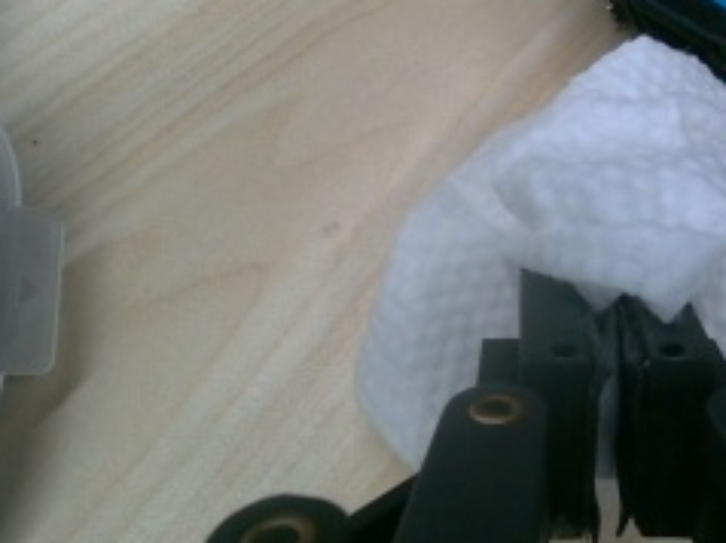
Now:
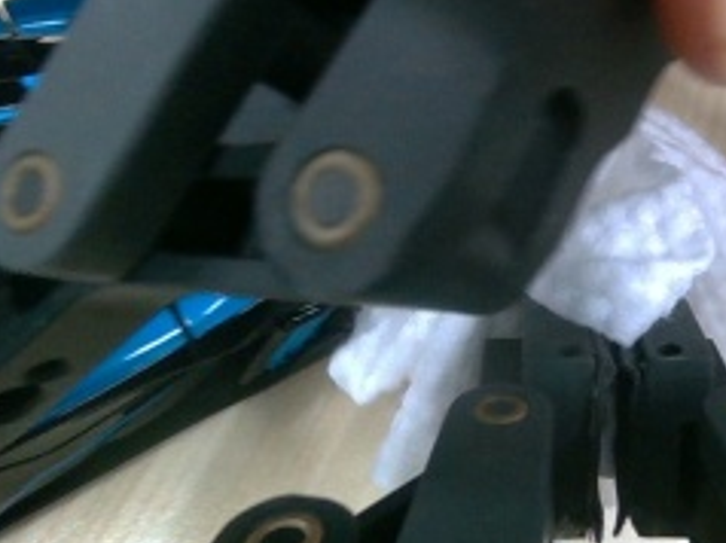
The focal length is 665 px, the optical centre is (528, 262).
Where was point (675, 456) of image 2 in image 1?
on the gripper
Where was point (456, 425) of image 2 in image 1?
on the gripper
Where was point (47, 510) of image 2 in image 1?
out of view
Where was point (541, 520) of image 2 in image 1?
on the gripper
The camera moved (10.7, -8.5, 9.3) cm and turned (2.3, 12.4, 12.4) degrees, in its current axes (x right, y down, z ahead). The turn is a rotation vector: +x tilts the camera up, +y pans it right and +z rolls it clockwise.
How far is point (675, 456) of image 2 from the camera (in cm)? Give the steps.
Match in image 1: it moves with the camera, so can't triangulate
Depth ≈ 7.3 cm
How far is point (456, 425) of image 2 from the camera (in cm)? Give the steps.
Match in image 1: it moves with the camera, so can't triangulate
Depth ≈ 6.8 cm
